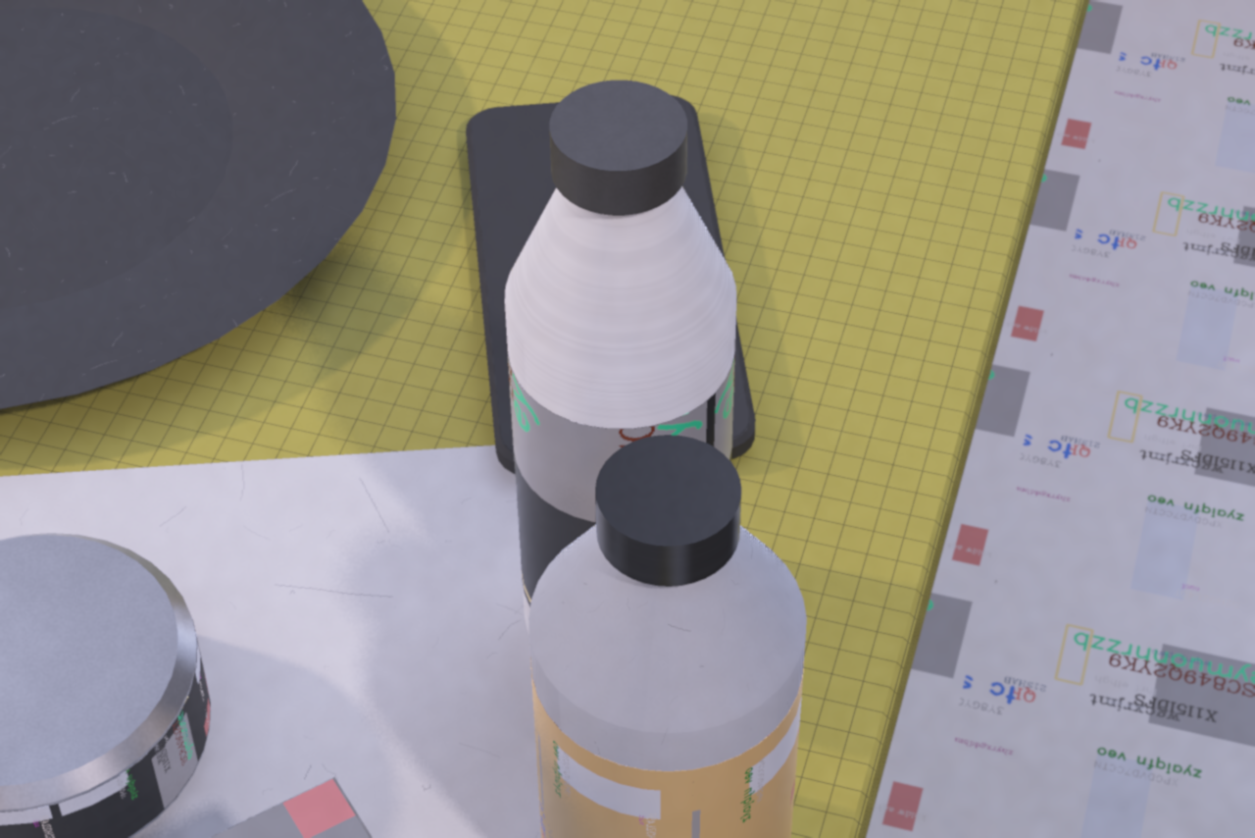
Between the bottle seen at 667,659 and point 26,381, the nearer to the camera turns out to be the bottle seen at 667,659.
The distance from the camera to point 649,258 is 55.1 centimeters.
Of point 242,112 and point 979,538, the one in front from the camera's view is point 242,112.
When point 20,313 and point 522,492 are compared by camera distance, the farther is point 20,313.
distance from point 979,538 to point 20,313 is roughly 121.5 centimeters
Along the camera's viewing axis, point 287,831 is 53.0 centimeters out.
